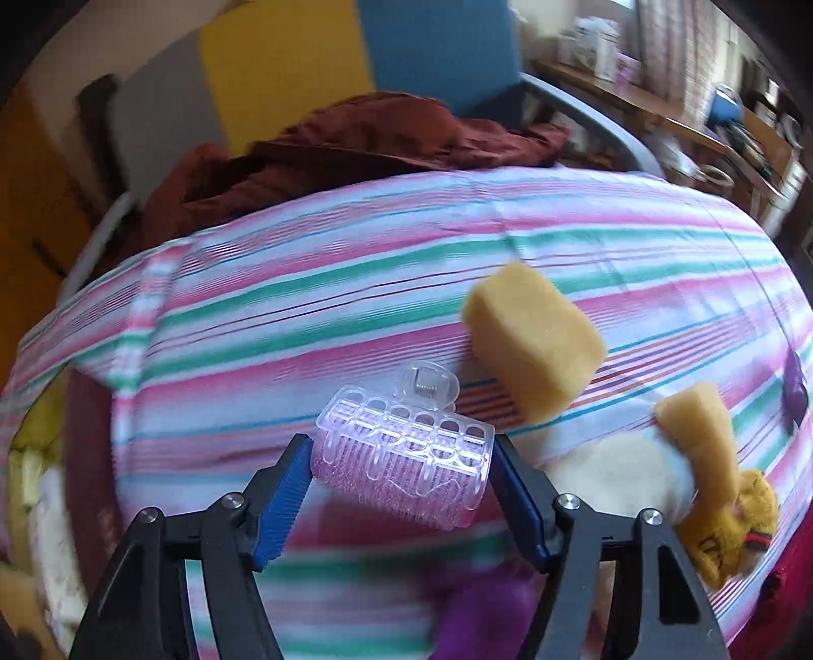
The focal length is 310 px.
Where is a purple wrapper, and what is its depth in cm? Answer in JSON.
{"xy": [488, 609], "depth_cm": 10.5}
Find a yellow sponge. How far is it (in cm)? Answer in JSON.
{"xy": [534, 345], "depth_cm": 11.4}
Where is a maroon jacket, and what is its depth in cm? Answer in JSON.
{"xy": [346, 142], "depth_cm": 31.6}
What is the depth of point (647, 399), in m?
0.145
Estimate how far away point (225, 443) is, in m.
0.162
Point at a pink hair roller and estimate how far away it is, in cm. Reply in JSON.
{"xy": [407, 457], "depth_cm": 10.6}
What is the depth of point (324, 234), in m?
0.237
